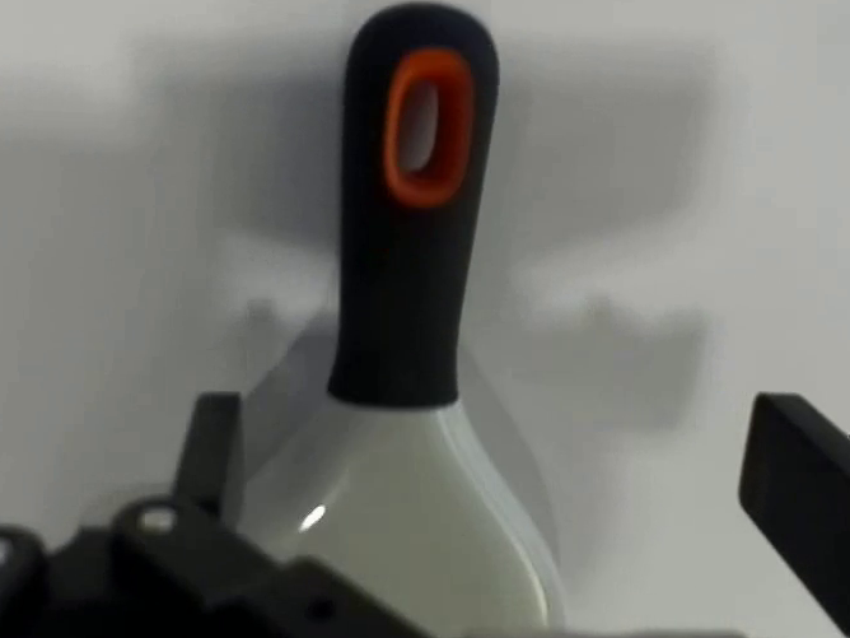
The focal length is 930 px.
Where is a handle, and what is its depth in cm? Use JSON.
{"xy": [424, 43], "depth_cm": 20.5}
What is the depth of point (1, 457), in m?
0.286
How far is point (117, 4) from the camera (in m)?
0.231
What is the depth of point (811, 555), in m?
0.139
